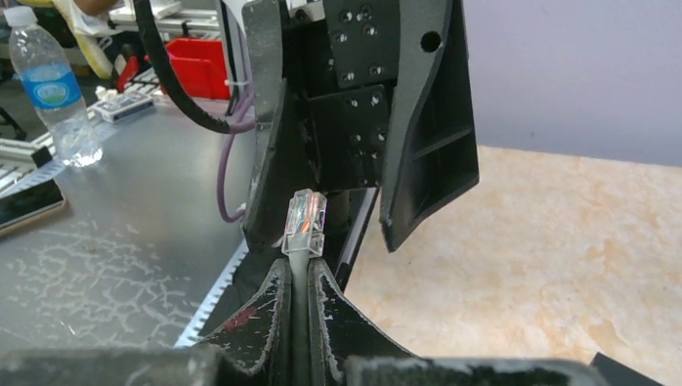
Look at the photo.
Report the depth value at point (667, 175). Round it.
About 0.59 m
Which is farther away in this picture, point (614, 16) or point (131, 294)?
Point (614, 16)
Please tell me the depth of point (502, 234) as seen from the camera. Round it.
About 0.50 m
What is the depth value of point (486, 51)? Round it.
About 0.65 m
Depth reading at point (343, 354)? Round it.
About 0.07 m
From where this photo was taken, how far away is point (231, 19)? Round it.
About 0.69 m
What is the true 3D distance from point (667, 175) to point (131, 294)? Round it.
About 0.69 m
